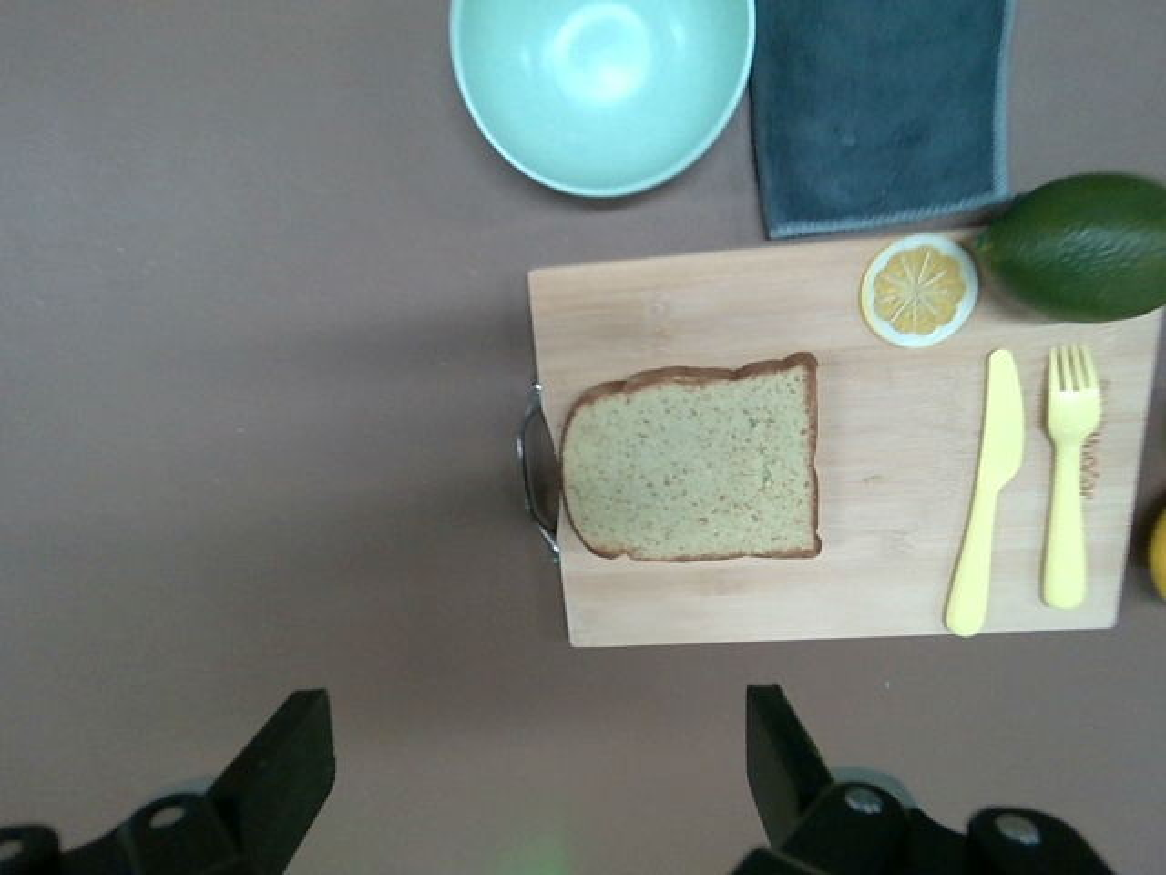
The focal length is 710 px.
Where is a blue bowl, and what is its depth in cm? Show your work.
Location: (602, 95)
Opposite edges: (465, 98), (738, 98)
Span in the image = 738 − 465 = 273 px
Physical span ≈ 12.3 cm
Depth = focal length × physical span ÷ span in the image = 710 × 12.3 ÷ 273 = 32.0 cm
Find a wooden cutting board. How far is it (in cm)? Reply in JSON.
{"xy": [900, 411], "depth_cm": 38.9}
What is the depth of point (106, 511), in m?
0.46
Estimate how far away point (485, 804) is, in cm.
50.7
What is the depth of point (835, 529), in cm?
41.5
